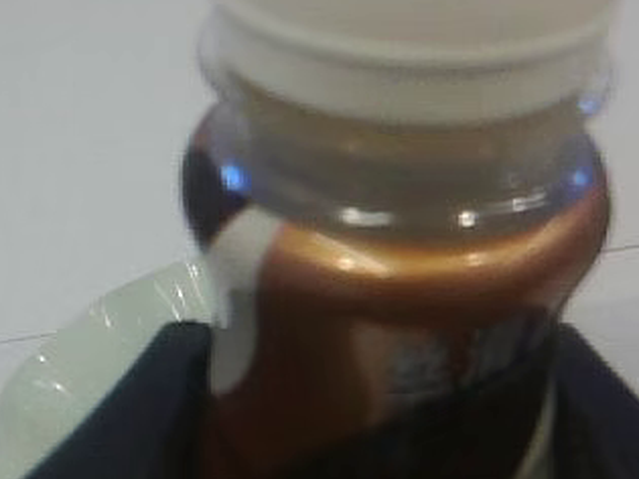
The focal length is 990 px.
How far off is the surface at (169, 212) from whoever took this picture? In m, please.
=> roughly 0.547 m
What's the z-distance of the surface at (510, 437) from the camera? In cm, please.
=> roughly 8.7 cm
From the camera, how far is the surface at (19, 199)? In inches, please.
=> roughly 21.9 in
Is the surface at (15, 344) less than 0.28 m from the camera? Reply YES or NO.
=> NO
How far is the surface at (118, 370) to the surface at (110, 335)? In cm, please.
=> roughly 1.4 cm
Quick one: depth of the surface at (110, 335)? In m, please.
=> roughly 0.393 m
